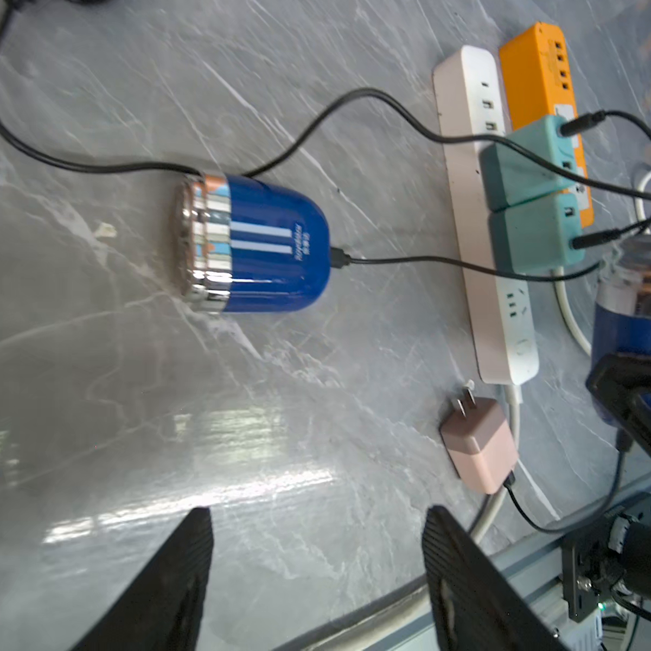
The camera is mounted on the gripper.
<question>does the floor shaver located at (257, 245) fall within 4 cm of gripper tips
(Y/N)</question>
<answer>N</answer>
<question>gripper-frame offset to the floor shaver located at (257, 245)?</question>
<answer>2.6 cm left; 4.6 cm up; 8.5 cm forward</answer>
